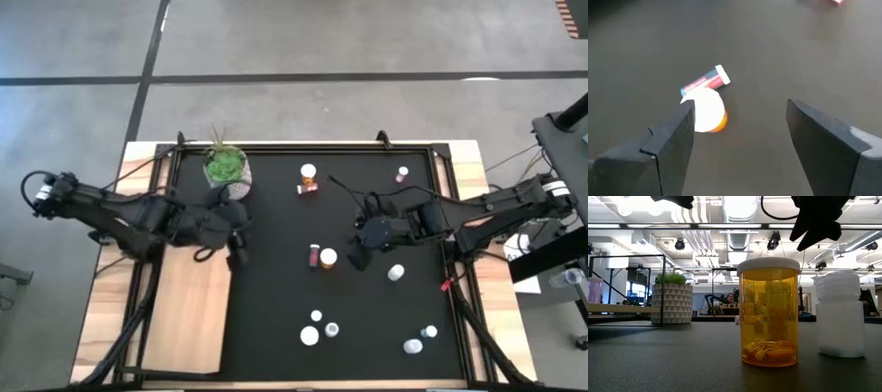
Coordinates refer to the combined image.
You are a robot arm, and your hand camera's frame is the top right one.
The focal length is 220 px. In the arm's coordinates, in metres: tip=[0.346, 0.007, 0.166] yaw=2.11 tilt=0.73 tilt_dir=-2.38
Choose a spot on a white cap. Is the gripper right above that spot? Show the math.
White cap: at (706, 111)
Going straight down, the gripper lands at: (761, 136)
Gap right in the picture ≈ -0.051 m
Gap up in the picture ≈ 0.021 m
Picture right, in the arm's axes = (cos(yaw), sin(yaw)) = (cos(2.11), sin(2.11)) = (-0.513, 0.858)
Picture up, in the arm's axes = (-sin(yaw), cos(yaw)) = (-0.858, -0.513)
Move = gap right × picture right + gap up × picture up = -0.051 × (-0.513, 0.858) + 0.021 × (-0.858, -0.513) = (0.008, -0.055) m
Goal = tip + move = (0.346, 0.007) + (0.008, -0.055) = (0.354, -0.048) m
Distance to move = √(0.008² + (-0.055)²) = 0.056 m
Lined up (within 0.02 m)? 0.056 ≥ 0.02, so no
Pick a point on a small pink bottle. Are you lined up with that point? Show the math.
Small pink bottle: at (706, 80)
Going straight down, the gripper lands at: (761, 136)
Gap right in the picture ≈ -0.066 m
Gap up in the picture ≈ 0.069 m
Picture right, in the arm's axes = (cos(yaw), sin(yaw)) = (cos(2.11), sin(2.11)) = (-0.513, 0.858)
Picture up, in the arm's axes = (-sin(yaw), cos(yaw)) = (-0.858, -0.513)
Move = gap right × picture right + gap up × picture up = -0.066 × (-0.513, 0.858) + 0.069 × (-0.858, -0.513) = (-0.025, -0.092) m
Goal = tip + move = (0.346, 0.007) + (-0.025, -0.092) = (0.321, -0.085) m
Distance to move = √((-0.025)² + (-0.092)²) = 0.095 m
Lined up (within 0.02 m)? 0.095 ≥ 0.02, so no
